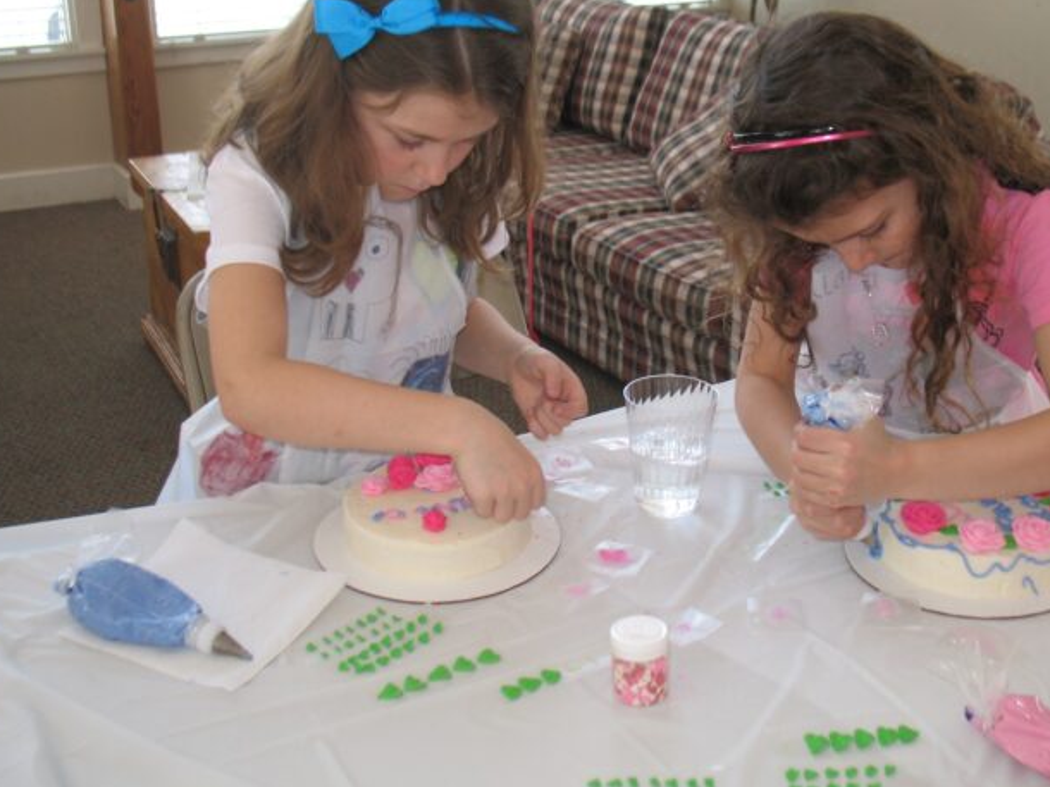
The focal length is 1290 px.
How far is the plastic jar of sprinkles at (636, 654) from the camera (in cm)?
101.4
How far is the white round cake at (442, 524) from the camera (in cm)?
119.7
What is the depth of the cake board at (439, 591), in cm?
118.7
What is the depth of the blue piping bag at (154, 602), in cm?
108.5
